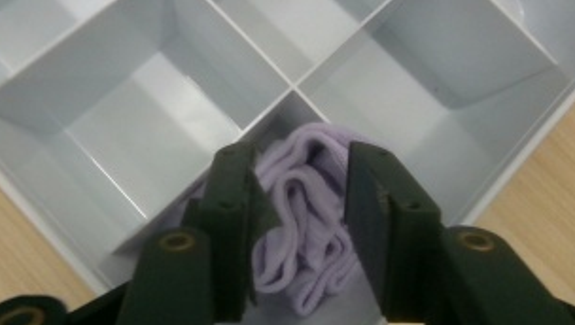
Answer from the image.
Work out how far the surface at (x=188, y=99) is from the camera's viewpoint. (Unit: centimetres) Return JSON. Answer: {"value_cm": 18.3}
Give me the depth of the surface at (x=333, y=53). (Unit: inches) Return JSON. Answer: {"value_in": 5.8}
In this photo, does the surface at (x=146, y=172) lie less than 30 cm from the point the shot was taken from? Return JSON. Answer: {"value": true}
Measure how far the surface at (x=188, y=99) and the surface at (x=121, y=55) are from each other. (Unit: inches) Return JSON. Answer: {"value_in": 1.4}
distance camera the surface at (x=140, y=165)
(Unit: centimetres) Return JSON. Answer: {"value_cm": 17.5}
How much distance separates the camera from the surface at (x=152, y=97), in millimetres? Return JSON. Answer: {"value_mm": 180}
